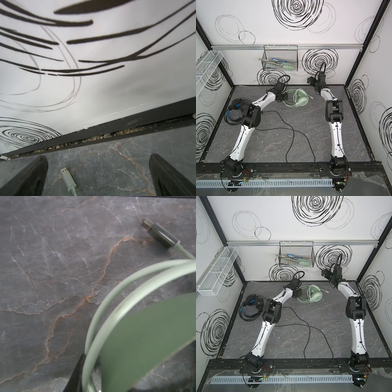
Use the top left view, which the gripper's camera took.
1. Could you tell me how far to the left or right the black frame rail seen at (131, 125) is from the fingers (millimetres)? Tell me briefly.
Close to 65 millimeters to the right.
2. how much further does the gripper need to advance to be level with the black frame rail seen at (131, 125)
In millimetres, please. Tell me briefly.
99 millimeters.
